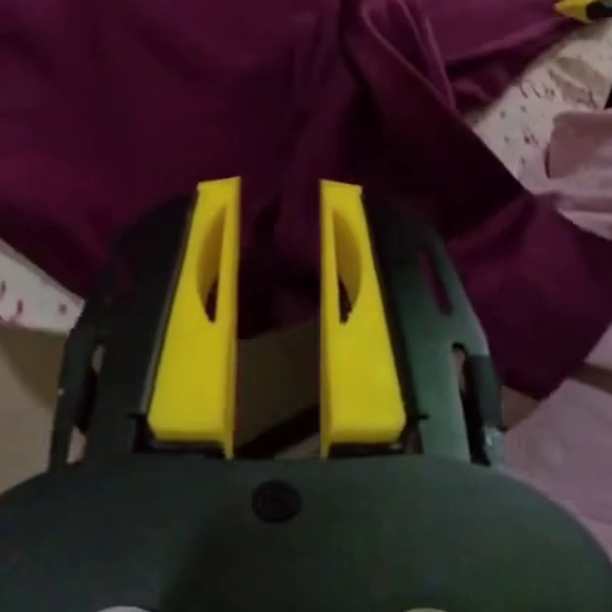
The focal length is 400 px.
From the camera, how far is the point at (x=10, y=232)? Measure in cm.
Approximately 18 cm
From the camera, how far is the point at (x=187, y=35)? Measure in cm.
Approximately 20 cm
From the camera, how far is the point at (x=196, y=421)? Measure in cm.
Approximately 7 cm
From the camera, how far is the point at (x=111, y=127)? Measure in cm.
Approximately 20 cm
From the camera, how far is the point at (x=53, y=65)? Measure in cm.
Approximately 18 cm
